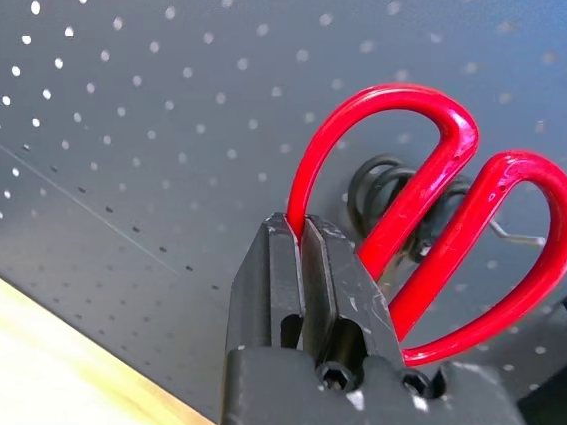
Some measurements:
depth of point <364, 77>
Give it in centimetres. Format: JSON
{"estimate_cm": 20.8}

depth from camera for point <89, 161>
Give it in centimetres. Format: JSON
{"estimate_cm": 26.6}

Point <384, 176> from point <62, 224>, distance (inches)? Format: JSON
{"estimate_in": 9.5}

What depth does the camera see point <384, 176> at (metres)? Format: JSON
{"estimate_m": 0.199}

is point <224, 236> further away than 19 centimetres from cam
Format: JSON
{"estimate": true}

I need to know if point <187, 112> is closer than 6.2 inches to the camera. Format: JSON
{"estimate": false}

